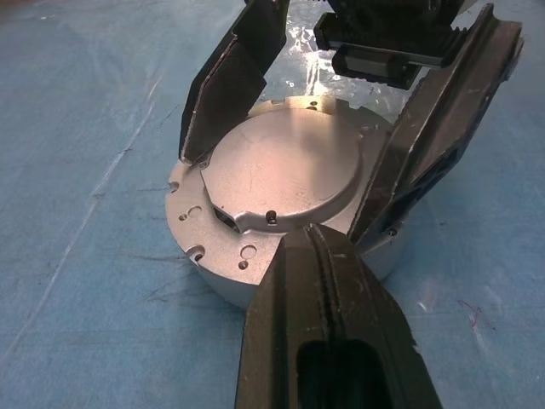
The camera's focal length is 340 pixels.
1. State how much farther from the camera the spot at pixel x=10, y=355 is than the spot at pixel x=335, y=354. Give it in meters.
0.070 m.
2. How far away does the lid located at x=286, y=166 sit from the point where this was shot (meters)?
0.112 m.
3. distance from camera to the motor housing located at x=192, y=232 (meters)?
0.113 m.
4. How far apart are the spot at pixel x=396, y=226 and the lid located at x=286, y=166 in real space, point to point (meters)?
0.040 m.
5. Please tell me the depth of the spot at pixel x=100, y=125 as seen from the camera. Give it in meters.
0.214 m.
